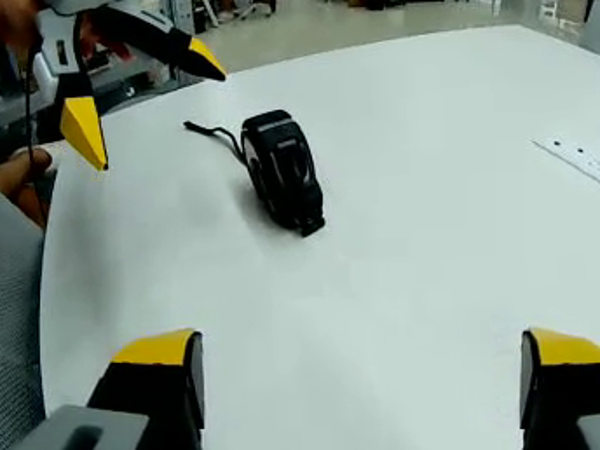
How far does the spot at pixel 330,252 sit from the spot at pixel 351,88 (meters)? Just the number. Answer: 0.330
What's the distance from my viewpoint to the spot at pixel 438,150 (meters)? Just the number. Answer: 0.387
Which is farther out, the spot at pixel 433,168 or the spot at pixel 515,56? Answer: spot at pixel 515,56
